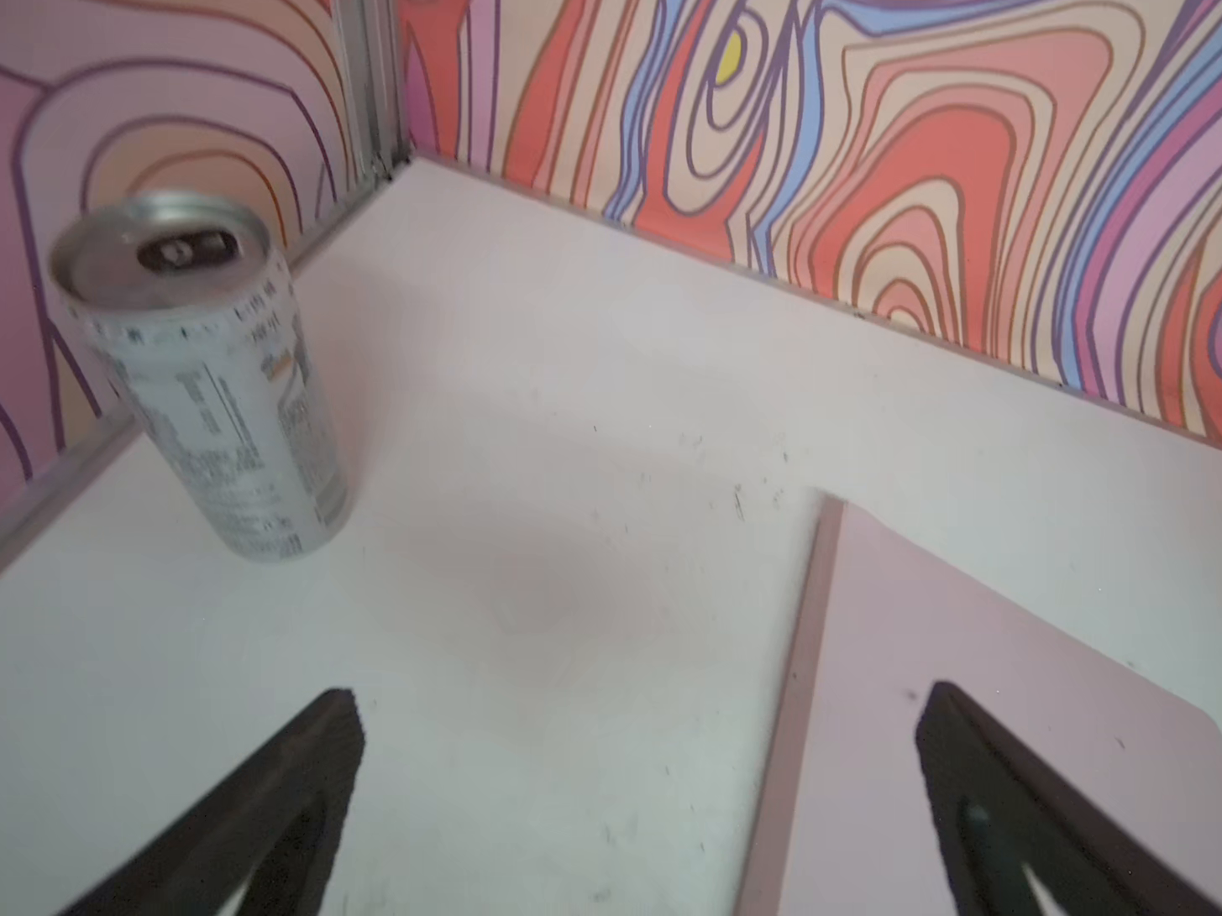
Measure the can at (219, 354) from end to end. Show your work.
True size ≈ 14.6 cm
Edges: (124, 201), (332, 535)
Apparent size = √((332 − 124)² + (535 − 201)²) = 393 px
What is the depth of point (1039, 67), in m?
0.37
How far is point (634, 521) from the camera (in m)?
0.31
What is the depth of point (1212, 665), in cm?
33.9
